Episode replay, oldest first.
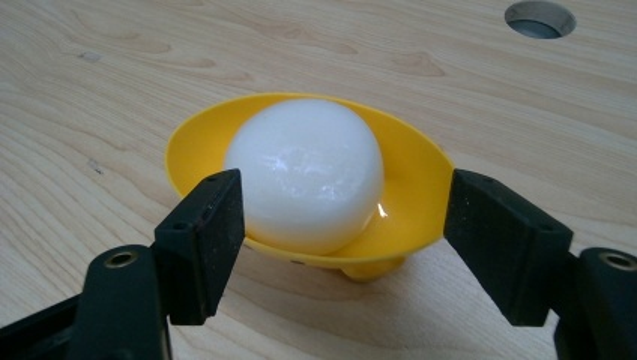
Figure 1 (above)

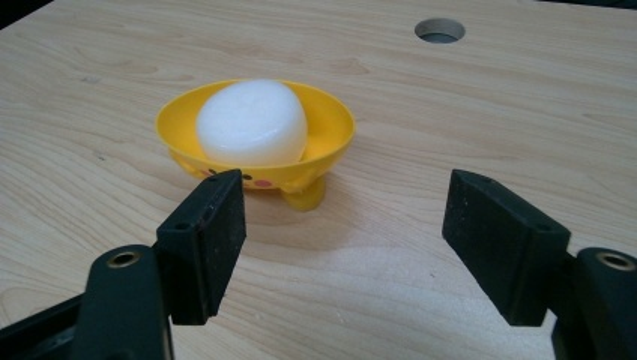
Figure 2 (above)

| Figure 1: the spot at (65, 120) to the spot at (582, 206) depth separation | 6.9cm |
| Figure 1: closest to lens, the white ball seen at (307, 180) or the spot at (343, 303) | the white ball seen at (307, 180) |
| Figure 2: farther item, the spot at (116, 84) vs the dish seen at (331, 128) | the spot at (116, 84) |
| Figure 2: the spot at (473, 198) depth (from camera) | 8.8cm |
